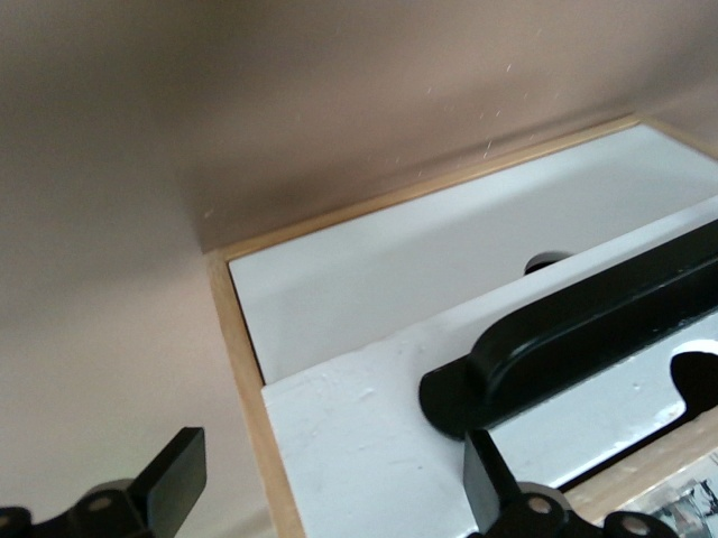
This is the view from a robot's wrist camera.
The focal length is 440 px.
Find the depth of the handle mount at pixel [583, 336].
around 190 mm
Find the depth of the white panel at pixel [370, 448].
around 184 mm
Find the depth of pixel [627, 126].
around 347 mm
